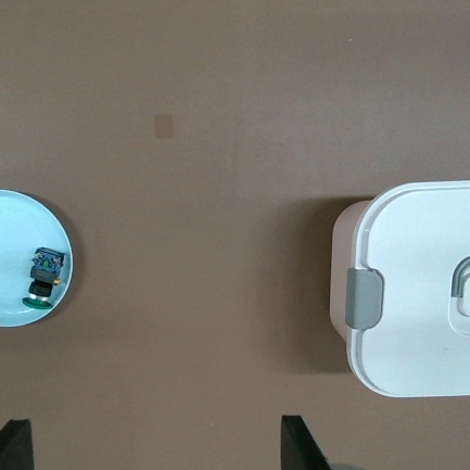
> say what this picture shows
A top-down view of a brown surface with a small dark toy-like object on a light blue plate at the left and a white-lidded container at the right.
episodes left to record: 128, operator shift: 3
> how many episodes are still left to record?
128 episodes
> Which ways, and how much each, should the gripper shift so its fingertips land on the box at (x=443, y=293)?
Right: 28.7 centimeters, up: 0.7 centimeters, forward: 28.7 centimeters
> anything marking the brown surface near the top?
a small darker brown square patch
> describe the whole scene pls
The camera looks down on a plain brown surface, with dark gripper fingers showing at the bottom edge. A light blue round dish on the left holds a small dark figure-like item with a green base. On the right is a pale pink container with a white lid, a grey latch and a grey handle, partly out of frame.
